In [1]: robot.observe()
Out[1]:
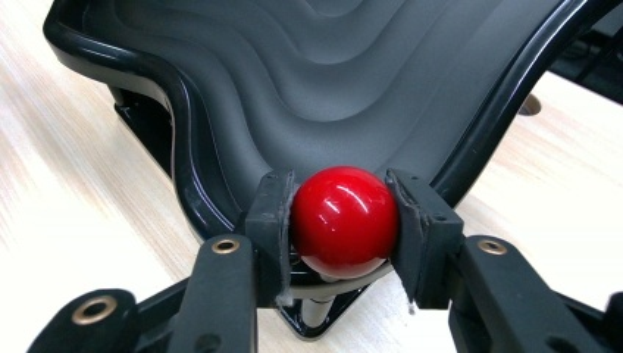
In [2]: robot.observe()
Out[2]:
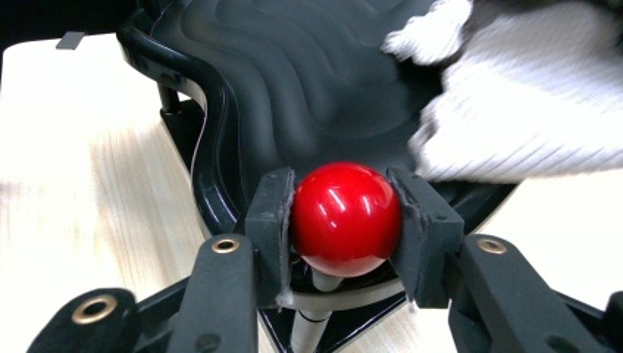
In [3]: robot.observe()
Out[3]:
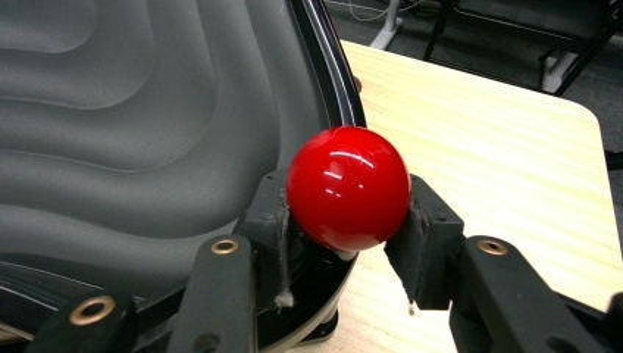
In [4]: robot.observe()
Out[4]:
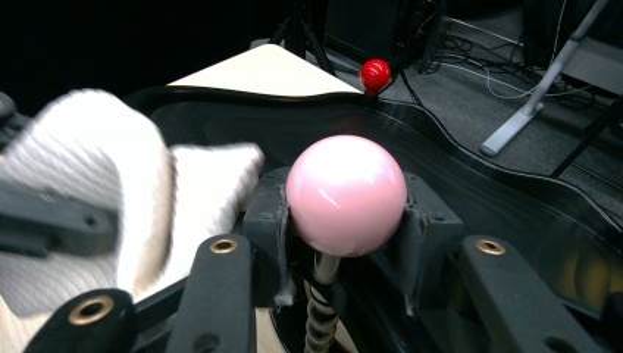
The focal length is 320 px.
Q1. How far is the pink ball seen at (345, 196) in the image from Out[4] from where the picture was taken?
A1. Approx. 7.5 cm.

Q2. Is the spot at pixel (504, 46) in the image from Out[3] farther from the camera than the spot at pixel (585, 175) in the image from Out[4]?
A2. Yes.

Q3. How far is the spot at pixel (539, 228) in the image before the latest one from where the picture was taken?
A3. Approx. 23.7 cm.

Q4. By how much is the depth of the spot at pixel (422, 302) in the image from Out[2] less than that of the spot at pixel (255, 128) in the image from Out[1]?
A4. 10.0 cm.

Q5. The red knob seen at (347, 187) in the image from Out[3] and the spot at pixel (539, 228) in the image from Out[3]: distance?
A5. Approx. 23.0 cm.

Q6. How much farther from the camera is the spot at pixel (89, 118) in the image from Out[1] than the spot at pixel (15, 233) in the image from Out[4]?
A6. 21.3 cm.

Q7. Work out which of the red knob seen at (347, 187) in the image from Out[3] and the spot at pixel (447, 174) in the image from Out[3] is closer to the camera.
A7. The red knob seen at (347, 187) in the image from Out[3].

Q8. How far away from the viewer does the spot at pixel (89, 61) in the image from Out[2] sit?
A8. Approx. 39.0 cm.

